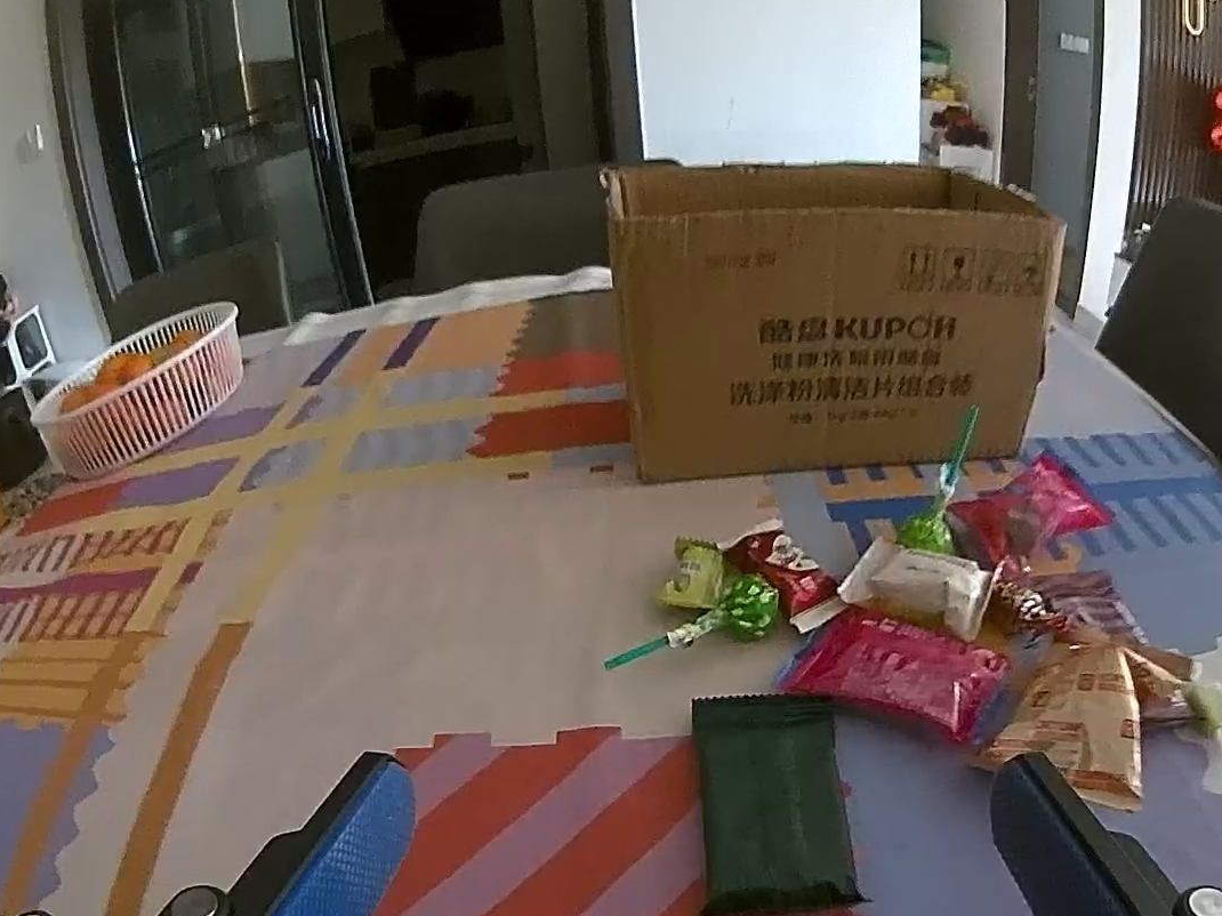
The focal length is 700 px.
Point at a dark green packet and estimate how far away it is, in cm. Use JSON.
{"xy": [777, 826], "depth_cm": 21.8}
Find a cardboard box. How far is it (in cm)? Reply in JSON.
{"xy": [827, 315], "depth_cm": 32.7}
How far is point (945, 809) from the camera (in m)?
0.225
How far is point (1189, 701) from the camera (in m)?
0.240
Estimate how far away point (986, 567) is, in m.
0.324
